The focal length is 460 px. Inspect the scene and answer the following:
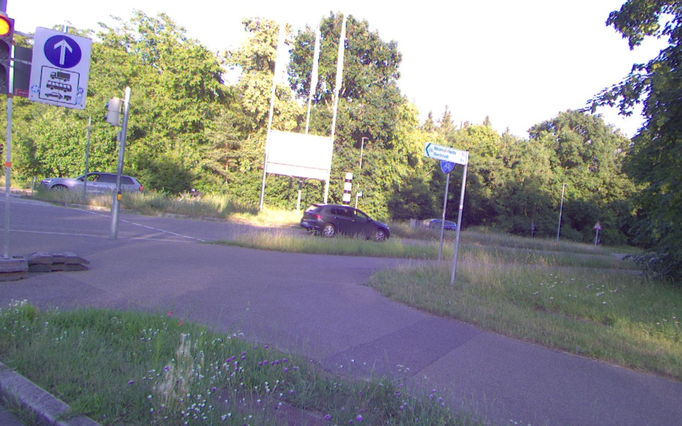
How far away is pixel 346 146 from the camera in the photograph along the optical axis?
47.5m

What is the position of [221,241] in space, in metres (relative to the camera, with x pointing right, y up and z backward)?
(-3.32, -0.77, -13.23)

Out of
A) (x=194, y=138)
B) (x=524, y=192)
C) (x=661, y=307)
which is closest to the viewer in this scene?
(x=661, y=307)

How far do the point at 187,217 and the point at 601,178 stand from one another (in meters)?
72.7

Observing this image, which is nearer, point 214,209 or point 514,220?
point 214,209

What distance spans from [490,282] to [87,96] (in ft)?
23.7

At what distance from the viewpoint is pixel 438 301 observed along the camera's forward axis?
7059 mm

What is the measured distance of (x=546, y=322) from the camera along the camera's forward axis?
6317 mm

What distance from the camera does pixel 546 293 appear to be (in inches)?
328

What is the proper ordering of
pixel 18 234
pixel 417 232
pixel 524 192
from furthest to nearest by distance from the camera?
pixel 524 192 → pixel 417 232 → pixel 18 234

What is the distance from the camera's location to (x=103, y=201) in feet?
64.2

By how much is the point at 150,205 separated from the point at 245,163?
26.2 meters

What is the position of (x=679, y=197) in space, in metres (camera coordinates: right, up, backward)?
(6.40, 0.29, -8.13)

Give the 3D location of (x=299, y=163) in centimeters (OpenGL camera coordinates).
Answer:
(-206, 245, -2397)

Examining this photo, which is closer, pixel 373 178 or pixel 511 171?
pixel 373 178

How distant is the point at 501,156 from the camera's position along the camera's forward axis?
6307 cm

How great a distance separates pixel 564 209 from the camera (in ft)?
225

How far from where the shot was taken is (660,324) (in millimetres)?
6857

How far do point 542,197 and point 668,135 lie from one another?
2264 inches

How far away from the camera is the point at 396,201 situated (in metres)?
50.2

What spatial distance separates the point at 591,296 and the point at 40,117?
46.2m

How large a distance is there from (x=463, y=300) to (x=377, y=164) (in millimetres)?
46537

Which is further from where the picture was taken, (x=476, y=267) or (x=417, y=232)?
(x=417, y=232)
